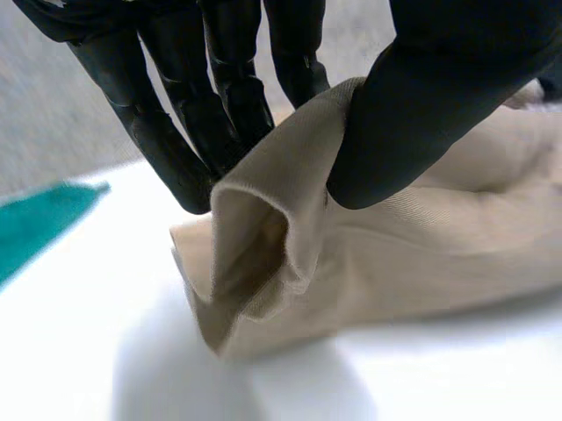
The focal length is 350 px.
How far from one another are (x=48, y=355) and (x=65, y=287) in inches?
2.66

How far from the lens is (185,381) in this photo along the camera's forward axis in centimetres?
22.6

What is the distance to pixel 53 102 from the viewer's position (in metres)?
0.553

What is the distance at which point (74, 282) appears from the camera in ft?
0.976

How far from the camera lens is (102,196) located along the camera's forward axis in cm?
45.2

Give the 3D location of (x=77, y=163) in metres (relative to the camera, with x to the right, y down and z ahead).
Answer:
(-0.356, -0.087, 0.596)

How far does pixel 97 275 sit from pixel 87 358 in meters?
0.085

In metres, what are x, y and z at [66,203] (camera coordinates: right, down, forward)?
(-0.267, -0.012, 0.423)

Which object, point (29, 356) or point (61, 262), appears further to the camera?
point (61, 262)

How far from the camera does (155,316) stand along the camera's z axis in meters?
0.271

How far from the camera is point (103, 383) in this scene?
22.5cm

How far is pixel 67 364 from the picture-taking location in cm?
23.6

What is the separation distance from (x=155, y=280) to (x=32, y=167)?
0.425 metres

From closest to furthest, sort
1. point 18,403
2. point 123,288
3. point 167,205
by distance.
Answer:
point 18,403 → point 123,288 → point 167,205

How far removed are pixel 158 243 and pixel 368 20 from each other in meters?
0.704

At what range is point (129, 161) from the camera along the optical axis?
0.631m

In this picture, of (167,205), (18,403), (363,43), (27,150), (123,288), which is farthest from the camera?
(363,43)

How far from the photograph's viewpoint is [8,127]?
0.537 metres

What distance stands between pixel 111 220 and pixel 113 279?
104mm

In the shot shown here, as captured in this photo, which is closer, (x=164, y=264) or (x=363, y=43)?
(x=164, y=264)

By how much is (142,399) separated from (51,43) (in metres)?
0.562

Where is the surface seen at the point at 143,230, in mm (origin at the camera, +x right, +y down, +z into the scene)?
(-148, 18, 367)

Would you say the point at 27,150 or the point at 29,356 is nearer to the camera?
the point at 29,356
